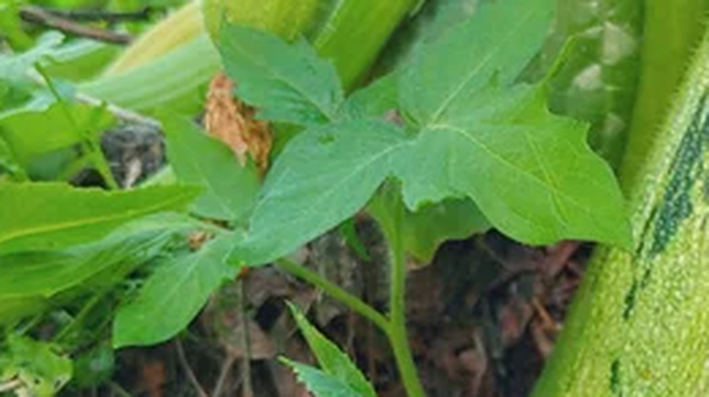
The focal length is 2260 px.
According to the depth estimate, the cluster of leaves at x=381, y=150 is 47 cm from the camera.
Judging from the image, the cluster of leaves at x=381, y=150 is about 10 cm long.
